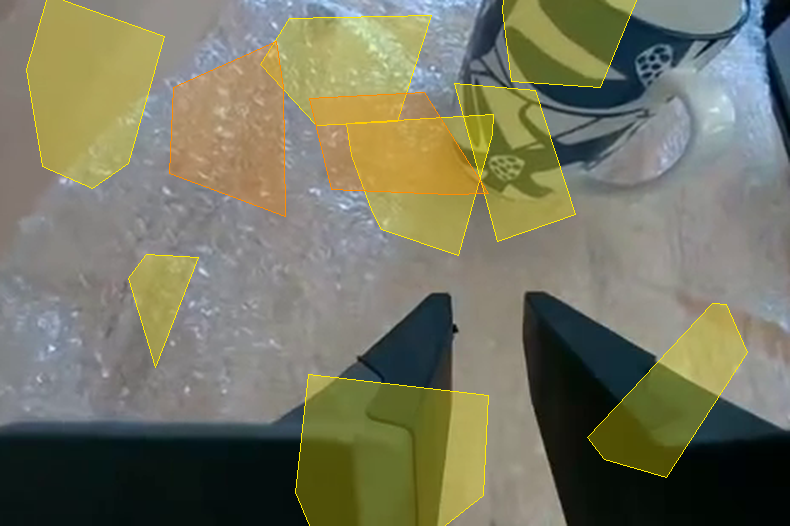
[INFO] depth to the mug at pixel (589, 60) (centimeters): 16
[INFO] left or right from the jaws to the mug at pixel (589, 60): right
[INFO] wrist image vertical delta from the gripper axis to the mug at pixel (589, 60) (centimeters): up: 5
